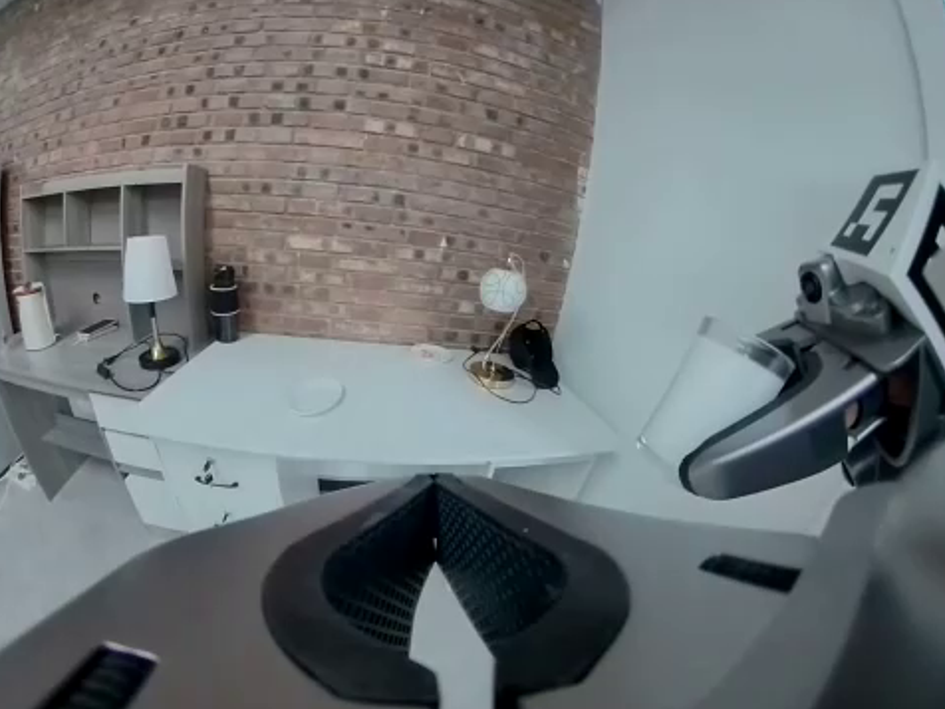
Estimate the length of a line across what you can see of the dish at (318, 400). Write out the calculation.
Actual span ≈ 12.7 cm
Edge pixels: (290, 397), (342, 397)
Span in pixels = 342 − 290 = 52 px
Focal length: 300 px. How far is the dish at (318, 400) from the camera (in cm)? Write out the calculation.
Depth = focal length × actual span ÷ span in pixels = 300 × 12.7 ÷ 52 = 73.3 cm
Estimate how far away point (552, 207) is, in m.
1.051
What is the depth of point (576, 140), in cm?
97.3
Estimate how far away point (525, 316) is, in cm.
117.9
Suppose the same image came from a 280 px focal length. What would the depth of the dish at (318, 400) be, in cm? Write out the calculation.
Depth = focal length × actual span ÷ span in pixels = 280 × 12.7 ÷ 52 = 68.4 cm
